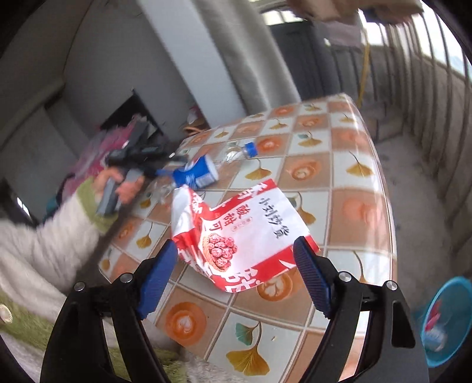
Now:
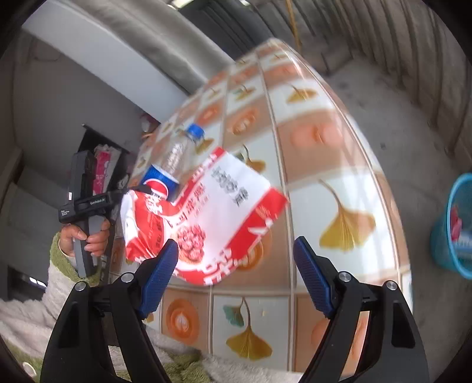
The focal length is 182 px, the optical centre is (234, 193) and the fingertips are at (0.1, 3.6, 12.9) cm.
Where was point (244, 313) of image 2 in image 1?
[255, 335]
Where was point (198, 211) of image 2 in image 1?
[237, 227]
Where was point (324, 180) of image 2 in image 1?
[357, 253]
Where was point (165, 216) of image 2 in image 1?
[203, 219]
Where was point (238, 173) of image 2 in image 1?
[285, 211]
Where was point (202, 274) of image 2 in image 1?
[224, 281]
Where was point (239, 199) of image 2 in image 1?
[279, 233]
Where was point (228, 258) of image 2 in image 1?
[252, 276]
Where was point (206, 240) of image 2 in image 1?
[236, 254]
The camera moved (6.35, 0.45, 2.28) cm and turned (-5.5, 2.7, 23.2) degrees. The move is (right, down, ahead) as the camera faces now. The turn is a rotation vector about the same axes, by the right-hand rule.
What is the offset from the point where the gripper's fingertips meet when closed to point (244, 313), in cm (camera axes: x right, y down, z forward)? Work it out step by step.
In image 1: (255, 335)
Lens distortion: too large to triangulate
Depth ≈ 15.0 cm
Right of the camera ≈ 1.0 cm
Down from the camera ≈ 11.8 cm
Offset = (right, down, depth) - fingertips = (1.0, 11.8, 15.0) - (0.1, 3.6, 12.9) = (0.9, 8.2, 2.1) cm
Would the fingertips close on that exact spot? no
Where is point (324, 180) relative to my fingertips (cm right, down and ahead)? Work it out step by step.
In image 1: (357, 253)
Lens distortion: too large to triangulate
Depth ≈ 15.6 cm
Right of the camera ≈ 8.4 cm
Down from the camera ≈ -1.2 cm
Offset = (right, down, depth) - fingertips = (8.4, -1.2, 15.6) - (0.1, 3.6, 12.9) = (8.3, -4.8, 2.7) cm
Would the fingertips close on that exact spot? no
